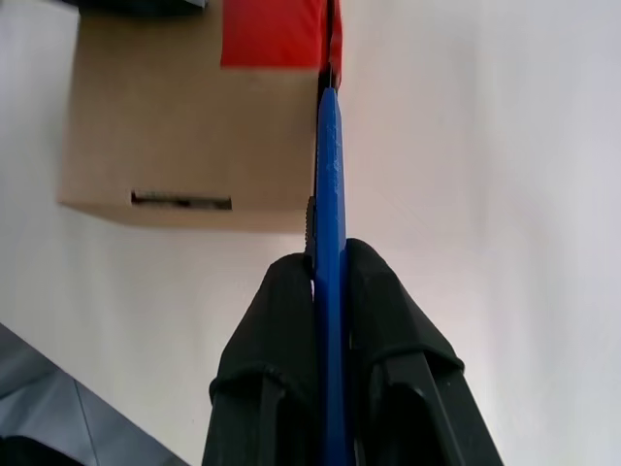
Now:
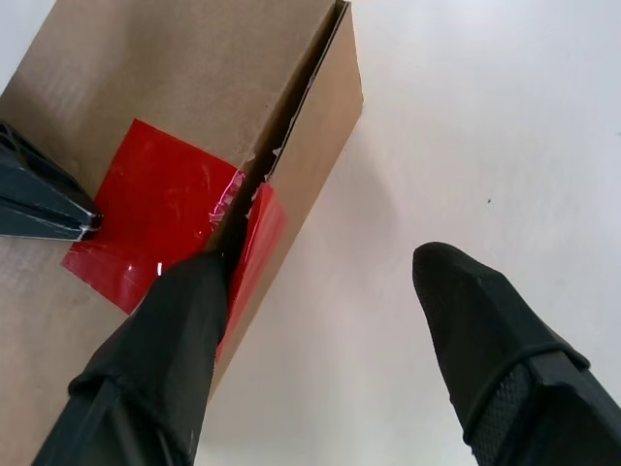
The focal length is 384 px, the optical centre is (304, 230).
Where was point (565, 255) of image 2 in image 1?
[472, 202]
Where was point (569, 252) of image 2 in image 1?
[475, 200]
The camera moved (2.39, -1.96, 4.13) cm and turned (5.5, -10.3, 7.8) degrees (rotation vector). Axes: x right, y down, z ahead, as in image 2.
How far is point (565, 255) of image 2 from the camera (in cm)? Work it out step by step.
Same point in image 1: (472, 202)
Lens distortion: small
With the camera's turn undone = (472, 202) rotated by (-5.5, 10.3, -7.8) degrees = (557, 208)
Shift in y = 208 - 255 = -47 px
Pixels from centre = 208 - 230 = -22 px
Depth = (focal length · move down - pixels from centre · move ahead) / shift = (384 · (-1.96) - (-22) · 4.13) / (-47) = (-752.64 - (-90.86)) / (-47) = -661.78 / (-47) = 14.1 cm
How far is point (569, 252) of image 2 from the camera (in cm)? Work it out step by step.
Same point in image 1: (475, 200)
Lens distortion: small
With the camera's turn undone = (475, 200) rotated by (-5.5, 10.3, -7.8) degrees = (560, 206)
Shift in y = 206 - 252 = -46 px
Pixels from centre = 206 - 230 = -24 px
Depth = (focal length · move down - pixels from centre · move ahead) / shift = (384 · (-1.96) - (-24) · 4.13) / (-46) = (-752.64 - (-99.12)) / (-46) = -653.52 / (-46) = 14.2 cm
